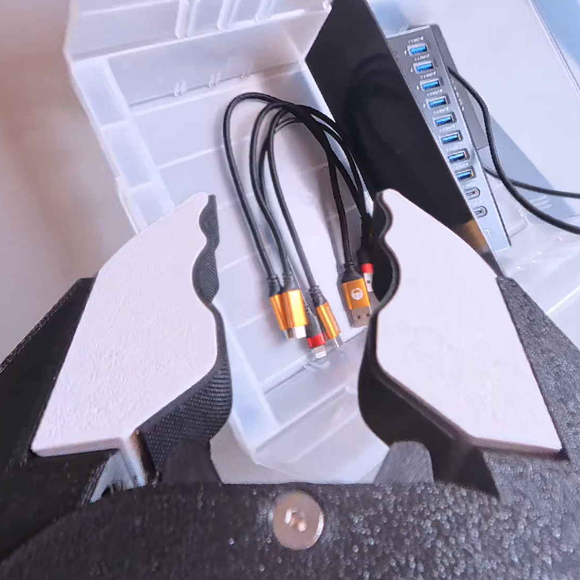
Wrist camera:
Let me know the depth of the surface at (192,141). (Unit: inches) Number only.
9.8

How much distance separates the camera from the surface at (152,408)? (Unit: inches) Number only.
2.8

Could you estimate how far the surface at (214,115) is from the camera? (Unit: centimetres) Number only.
25.5

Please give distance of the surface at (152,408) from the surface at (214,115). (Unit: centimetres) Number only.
22.7

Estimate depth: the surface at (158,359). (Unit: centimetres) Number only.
7.7

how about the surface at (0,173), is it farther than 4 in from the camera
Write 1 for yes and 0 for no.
1

